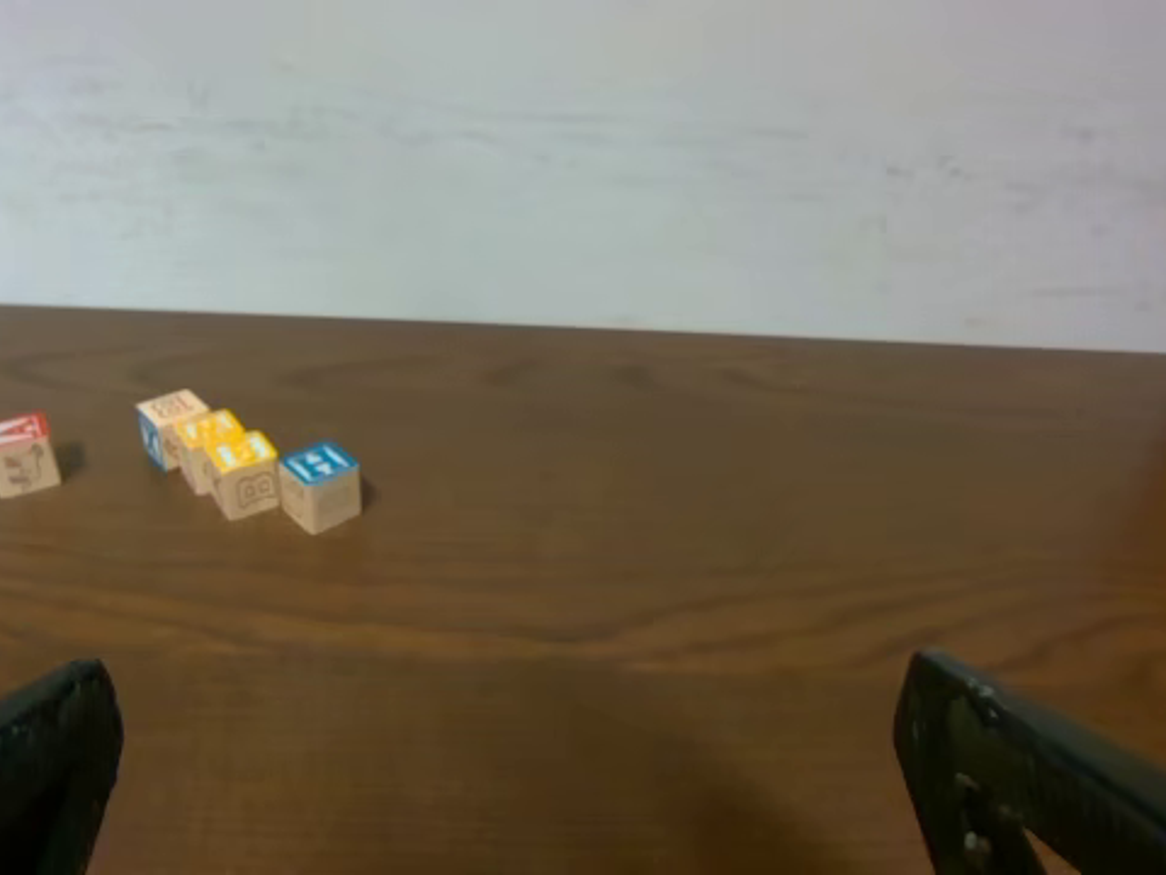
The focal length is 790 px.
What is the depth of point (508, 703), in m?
0.303
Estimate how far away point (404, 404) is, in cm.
50.0
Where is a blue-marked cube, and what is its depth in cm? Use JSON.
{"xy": [321, 475], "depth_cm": 37.5}
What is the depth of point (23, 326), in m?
0.576
